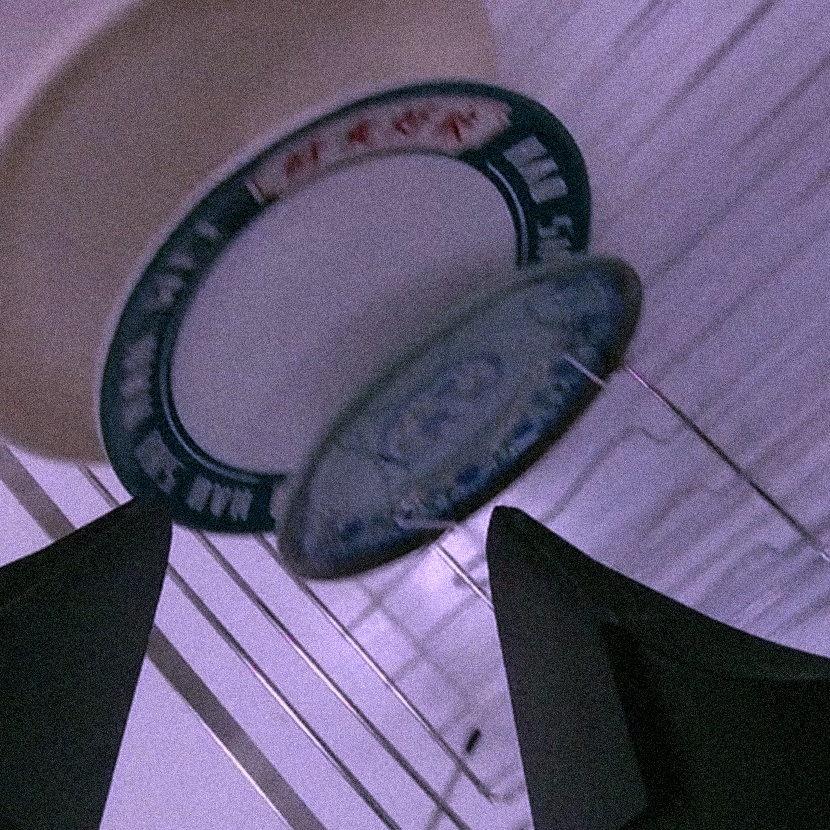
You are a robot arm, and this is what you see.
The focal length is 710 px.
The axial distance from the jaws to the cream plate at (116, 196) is 4.0 in.
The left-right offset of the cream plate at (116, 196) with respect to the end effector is 2.5 in left.
